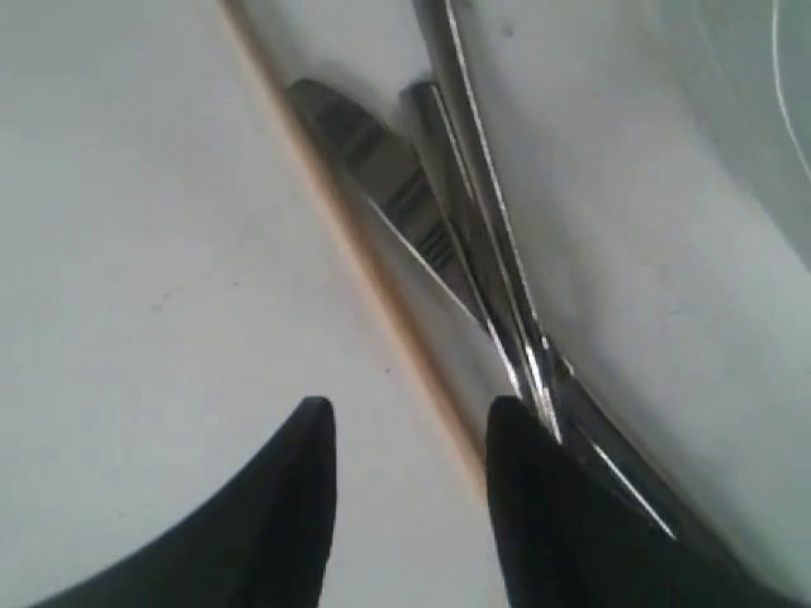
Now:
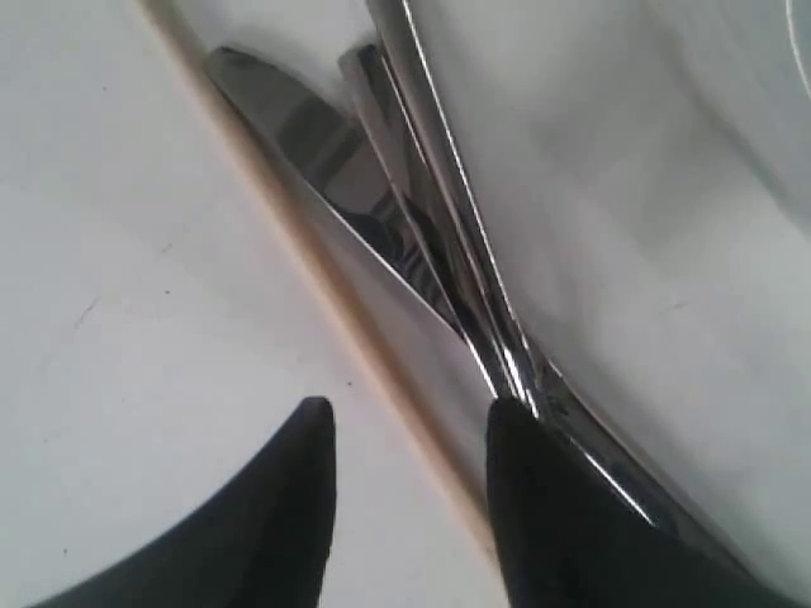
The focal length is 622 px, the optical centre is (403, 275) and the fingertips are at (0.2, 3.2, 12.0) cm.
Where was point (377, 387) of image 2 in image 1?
[413, 374]
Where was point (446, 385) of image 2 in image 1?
[473, 376]
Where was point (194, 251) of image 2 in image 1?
[263, 247]
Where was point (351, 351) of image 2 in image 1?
[391, 342]
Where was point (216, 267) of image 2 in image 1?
[280, 263]
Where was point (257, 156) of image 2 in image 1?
[325, 171]
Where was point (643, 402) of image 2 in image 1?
[644, 398]
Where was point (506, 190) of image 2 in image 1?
[532, 202]
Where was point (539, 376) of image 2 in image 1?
[555, 371]
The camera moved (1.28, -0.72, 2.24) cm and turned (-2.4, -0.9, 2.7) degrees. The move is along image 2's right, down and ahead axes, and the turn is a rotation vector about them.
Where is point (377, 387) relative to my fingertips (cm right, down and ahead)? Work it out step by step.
Match in image 1: (413, 374)
Lens distortion: small
With the camera's turn undone = (413, 374) rotated by (2.4, 0.9, -2.7) degrees = (427, 347)
Disparity in x = 427 - 377 = 50 px
Pixels from centre = 427 - 403 = 24 px
Depth = (focal length * move right - pixels from centre * move ahead) / disparity = (622 * 1.28 - 24 * 2.24) / 50 = (796.16 - 53.76) / 50 = 742.4 / 50 = 14.8 cm
Right of the camera = (x - centre x) * depth / focal length = (377 - 403) * 14.8 / 622 = -0.6 cm
Down from the camera = (y - centre y) * depth / focal length = (387 - 275) * 14.8 / 622 = 2.7 cm
From the fingertips = (right, down, depth) - fingertips = (-0.6, 2.7, 14.8) - (0.2, 3.2, 12.0) = (-0.8, -0.5, 2.8) cm
Between the fingers? no
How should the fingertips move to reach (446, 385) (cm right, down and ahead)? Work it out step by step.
Match in image 1: (473, 376)
Lens distortion: small
With the camera's turn undone = (473, 376) rotated by (2.4, 0.9, -2.7) degrees = (487, 346)
Disparity in x = 487 - 446 = 41 px
Pixels from centre = 487 - 403 = 84 px
Depth = (focal length * move right - pixels from centre * move ahead) / disparity = (622 * 1.28 - 84 * 2.24) / 41 = (796.16 - 188.16) / 41 = 608 / 41 = 14.8 cm
Right of the camera = (x - centre x) * depth / focal length = (446 - 403) * 14.8 / 622 = 1.0 cm
Down from the camera = (y - centre y) * depth / focal length = (385 - 275) * 14.8 / 622 = 2.6 cm
From the fingertips = (right, down, depth) - fingertips = (1.0, 2.6, 14.8) - (0.2, 3.2, 12.0) = (0.8, -0.6, 2.8) cm
Between the fingers? no
